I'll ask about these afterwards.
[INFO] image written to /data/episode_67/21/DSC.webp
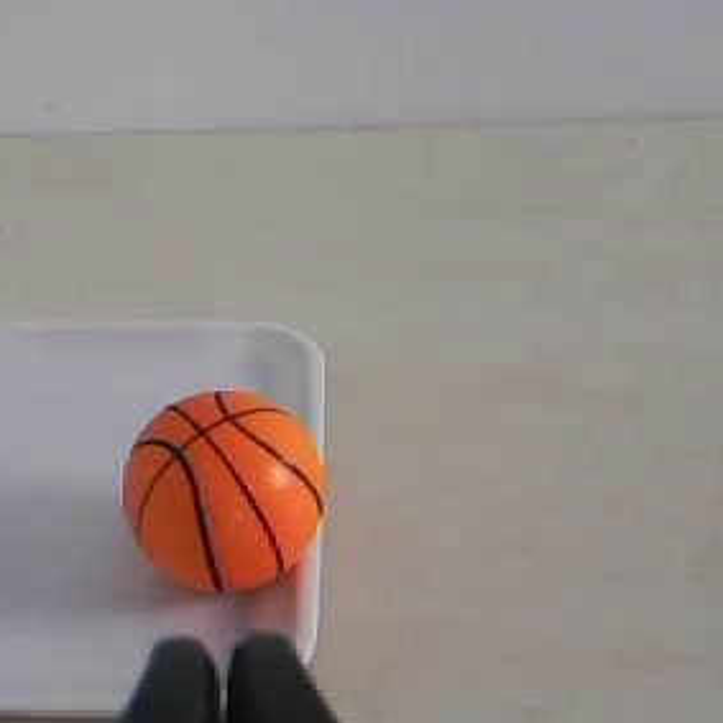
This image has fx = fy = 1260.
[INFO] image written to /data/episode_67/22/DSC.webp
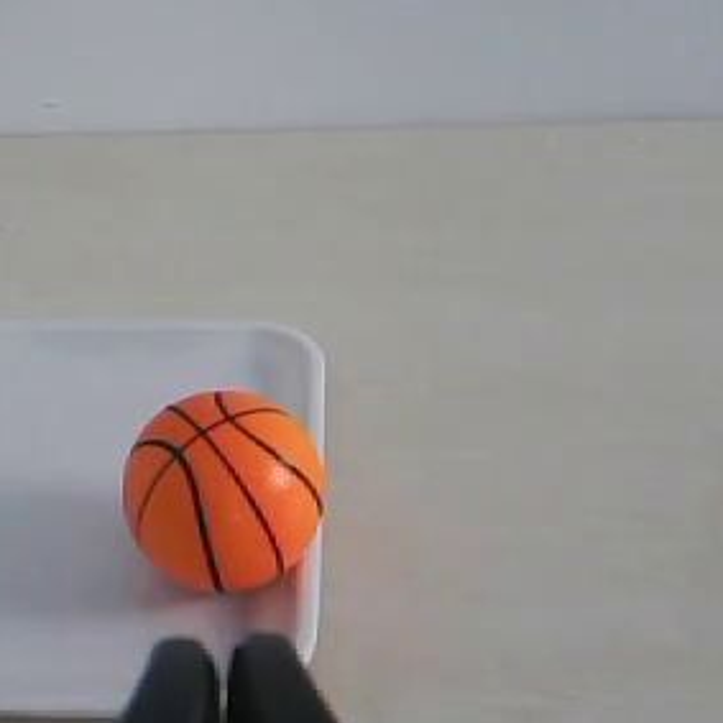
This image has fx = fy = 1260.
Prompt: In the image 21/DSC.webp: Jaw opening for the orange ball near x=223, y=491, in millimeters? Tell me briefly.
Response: Just about 59 millimetres.

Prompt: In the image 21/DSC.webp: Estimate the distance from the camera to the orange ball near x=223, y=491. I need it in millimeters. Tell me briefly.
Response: Maybe 349 millimetres.

